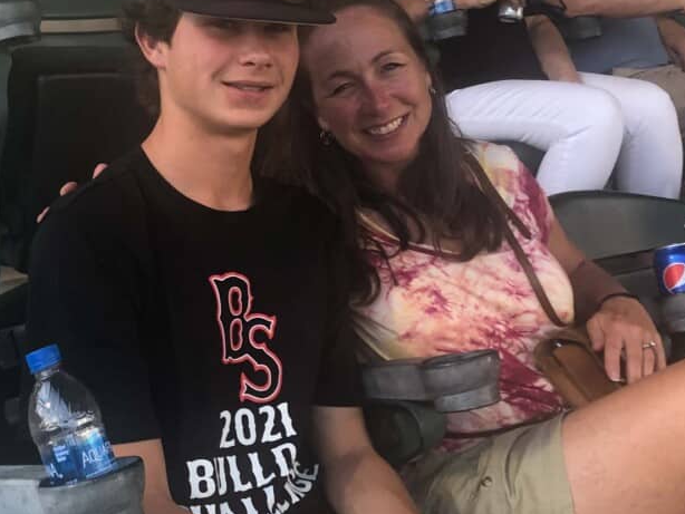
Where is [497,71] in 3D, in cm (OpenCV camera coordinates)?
(43, -51, 325)

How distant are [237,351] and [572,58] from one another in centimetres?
255

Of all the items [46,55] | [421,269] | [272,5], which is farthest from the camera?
[46,55]

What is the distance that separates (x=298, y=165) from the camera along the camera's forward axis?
1694 millimetres

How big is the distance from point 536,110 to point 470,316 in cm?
130

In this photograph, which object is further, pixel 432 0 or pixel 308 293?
pixel 432 0

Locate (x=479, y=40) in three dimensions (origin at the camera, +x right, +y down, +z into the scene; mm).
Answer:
(374, -592, 3217)

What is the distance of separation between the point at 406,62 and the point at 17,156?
0.99 m

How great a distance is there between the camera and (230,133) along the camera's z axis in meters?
1.41

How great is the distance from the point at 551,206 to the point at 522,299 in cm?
52

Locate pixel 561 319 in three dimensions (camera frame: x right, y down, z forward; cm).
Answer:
(33, 9, 179)

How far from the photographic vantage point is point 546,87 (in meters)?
2.93

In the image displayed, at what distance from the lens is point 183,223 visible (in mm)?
1374

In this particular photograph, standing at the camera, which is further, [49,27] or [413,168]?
[49,27]

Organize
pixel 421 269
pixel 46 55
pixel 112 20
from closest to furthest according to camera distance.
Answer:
pixel 421 269 → pixel 46 55 → pixel 112 20

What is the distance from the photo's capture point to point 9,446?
52.6 inches

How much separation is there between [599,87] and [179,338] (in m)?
2.03

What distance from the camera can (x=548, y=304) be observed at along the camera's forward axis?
69.8 inches

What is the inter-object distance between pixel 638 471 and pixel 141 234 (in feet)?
2.31

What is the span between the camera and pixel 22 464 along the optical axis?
136cm

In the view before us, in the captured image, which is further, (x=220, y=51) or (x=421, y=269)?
(x=421, y=269)

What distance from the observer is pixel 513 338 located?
5.73 ft

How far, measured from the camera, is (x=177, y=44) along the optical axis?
4.58ft
